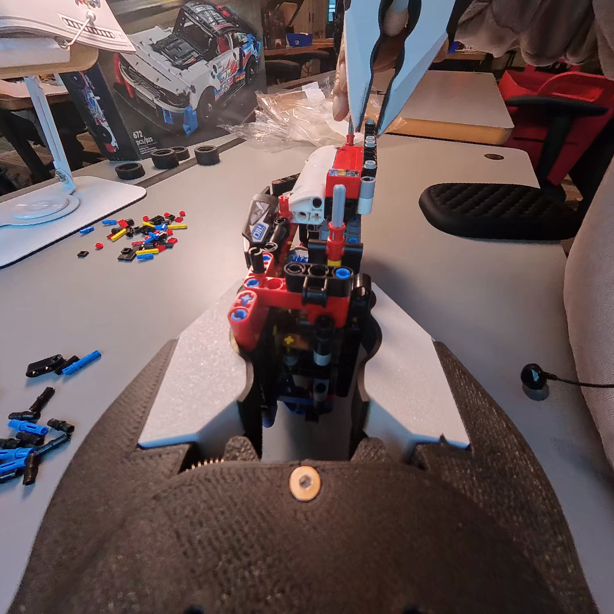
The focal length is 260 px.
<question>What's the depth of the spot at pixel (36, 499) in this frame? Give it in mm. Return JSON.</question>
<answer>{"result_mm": 140}</answer>
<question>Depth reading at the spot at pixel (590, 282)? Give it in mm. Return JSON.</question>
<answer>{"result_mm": 184}</answer>
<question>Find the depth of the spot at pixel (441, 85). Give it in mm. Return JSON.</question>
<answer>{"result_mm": 969}</answer>
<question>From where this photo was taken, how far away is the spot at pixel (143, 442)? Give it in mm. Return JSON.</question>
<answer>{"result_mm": 61}</answer>
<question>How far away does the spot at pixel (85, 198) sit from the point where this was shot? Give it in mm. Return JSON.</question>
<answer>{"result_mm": 383}</answer>
